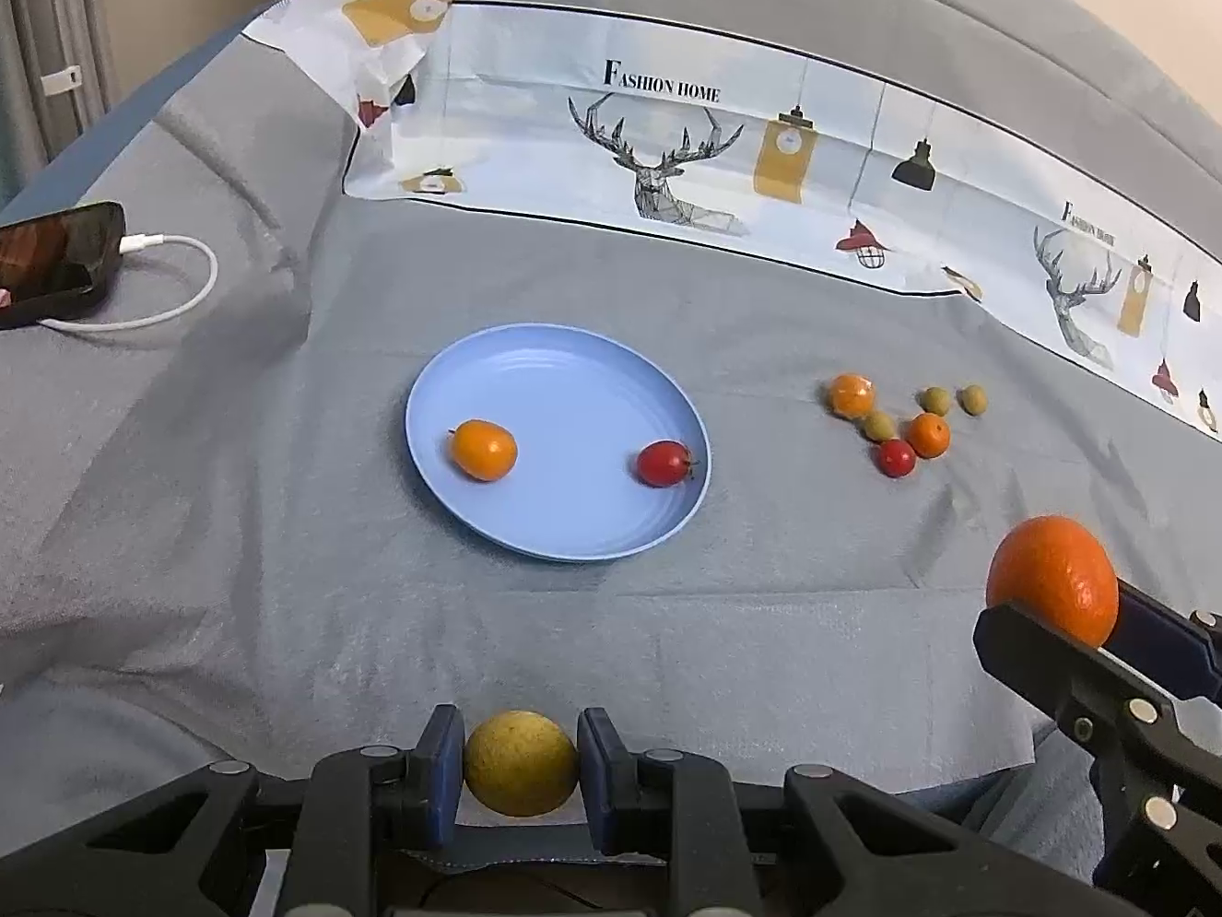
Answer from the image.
Tearing strips off a print of this image starting at its top, which of the small yellow-green fruit located at (521, 762) or the red cherry tomato located at (663, 463) is torn away first?
the red cherry tomato
If the gripper ignored the item closer to the image's top edge, which of the small yellow-green fruit located at (521, 762) or the red cherry tomato located at (663, 463) would it pick?
the small yellow-green fruit
